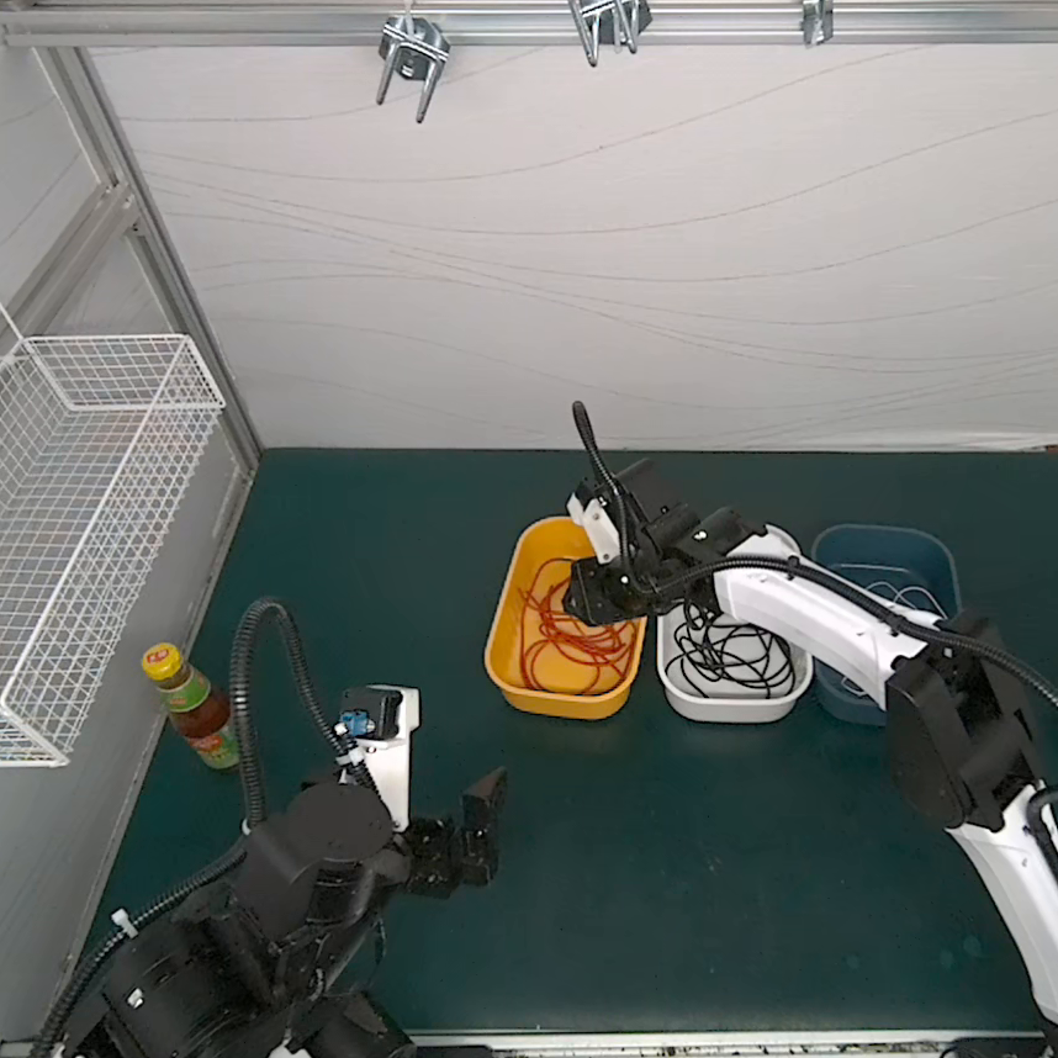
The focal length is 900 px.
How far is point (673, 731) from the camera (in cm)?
98.8
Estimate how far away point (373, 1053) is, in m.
0.65
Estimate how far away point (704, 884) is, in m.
0.87
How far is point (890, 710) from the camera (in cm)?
57.4
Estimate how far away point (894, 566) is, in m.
1.10
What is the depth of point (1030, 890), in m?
0.63
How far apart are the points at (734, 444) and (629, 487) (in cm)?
51.3
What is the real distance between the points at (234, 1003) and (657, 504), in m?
0.47
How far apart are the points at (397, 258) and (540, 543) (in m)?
0.37
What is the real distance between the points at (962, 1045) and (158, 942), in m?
0.64
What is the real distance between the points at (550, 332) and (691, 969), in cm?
72.5
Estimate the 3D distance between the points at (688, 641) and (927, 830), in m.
0.43
